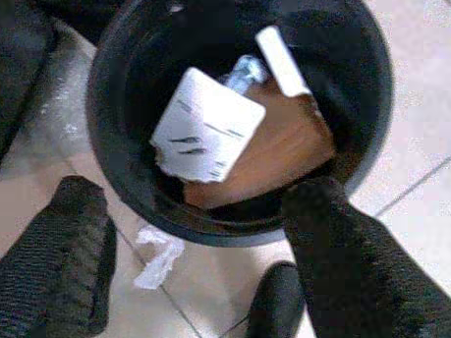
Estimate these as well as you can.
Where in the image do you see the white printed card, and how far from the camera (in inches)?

(207,126), 16.8 in

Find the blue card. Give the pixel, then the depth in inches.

This image doesn't seem to have a blue card in it.

